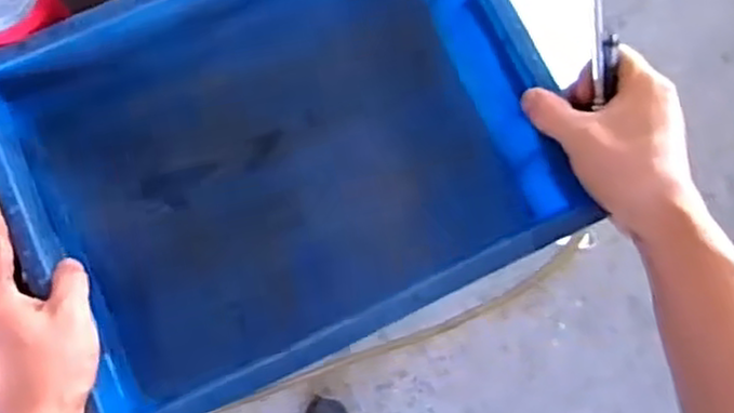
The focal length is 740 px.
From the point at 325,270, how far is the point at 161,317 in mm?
140

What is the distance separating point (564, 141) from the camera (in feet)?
1.74

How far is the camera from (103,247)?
588 mm

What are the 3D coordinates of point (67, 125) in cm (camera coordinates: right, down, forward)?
(-24.1, -6.4, 57.2)

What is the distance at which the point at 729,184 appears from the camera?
164.6 cm

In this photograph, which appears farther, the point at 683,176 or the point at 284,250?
the point at 284,250

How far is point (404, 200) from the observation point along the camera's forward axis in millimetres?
633

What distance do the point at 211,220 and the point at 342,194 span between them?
0.11 metres

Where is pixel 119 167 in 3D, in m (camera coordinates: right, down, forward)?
(-0.204, -0.032, 0.590)

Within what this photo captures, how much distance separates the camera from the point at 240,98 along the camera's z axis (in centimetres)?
60.0

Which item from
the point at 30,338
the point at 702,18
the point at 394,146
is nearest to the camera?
the point at 30,338

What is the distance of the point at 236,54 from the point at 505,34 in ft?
0.69

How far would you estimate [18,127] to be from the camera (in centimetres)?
55.4

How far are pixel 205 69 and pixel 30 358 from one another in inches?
10.32

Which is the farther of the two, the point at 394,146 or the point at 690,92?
the point at 690,92

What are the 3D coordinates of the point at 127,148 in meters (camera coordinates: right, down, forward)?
(-0.198, -0.047, 0.591)

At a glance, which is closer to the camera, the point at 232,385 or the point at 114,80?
the point at 232,385

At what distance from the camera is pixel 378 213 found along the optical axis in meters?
0.62

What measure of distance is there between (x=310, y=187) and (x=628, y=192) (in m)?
0.24

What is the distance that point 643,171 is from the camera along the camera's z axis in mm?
505

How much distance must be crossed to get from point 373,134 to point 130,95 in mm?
205

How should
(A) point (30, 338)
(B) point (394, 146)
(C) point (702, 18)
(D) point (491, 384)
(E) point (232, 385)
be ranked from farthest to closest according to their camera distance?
1. (C) point (702, 18)
2. (D) point (491, 384)
3. (B) point (394, 146)
4. (E) point (232, 385)
5. (A) point (30, 338)

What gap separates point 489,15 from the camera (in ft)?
1.87
